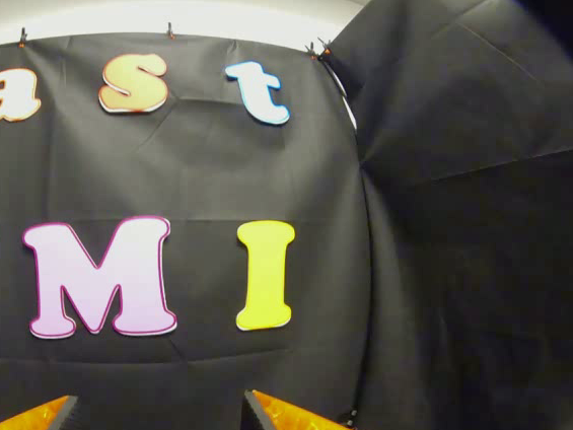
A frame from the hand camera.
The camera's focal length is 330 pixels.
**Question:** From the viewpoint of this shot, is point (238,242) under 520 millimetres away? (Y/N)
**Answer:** N

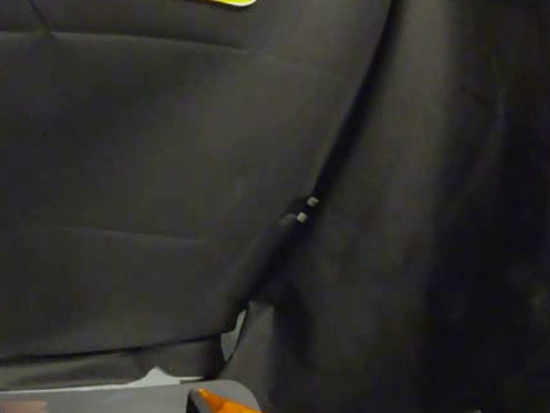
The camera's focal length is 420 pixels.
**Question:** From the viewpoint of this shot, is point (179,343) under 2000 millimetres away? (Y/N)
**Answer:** Y

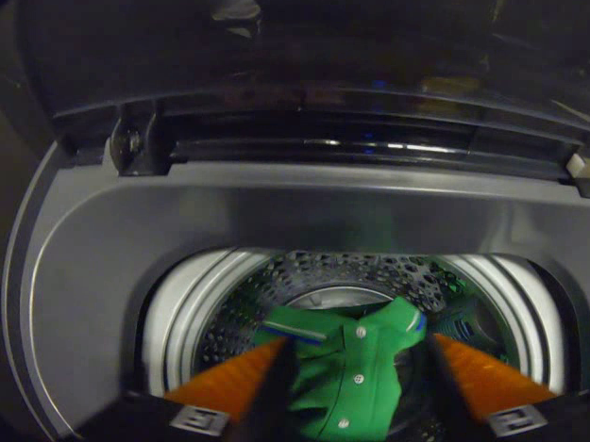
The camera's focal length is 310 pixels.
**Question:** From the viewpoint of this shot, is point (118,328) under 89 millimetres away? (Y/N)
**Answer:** N

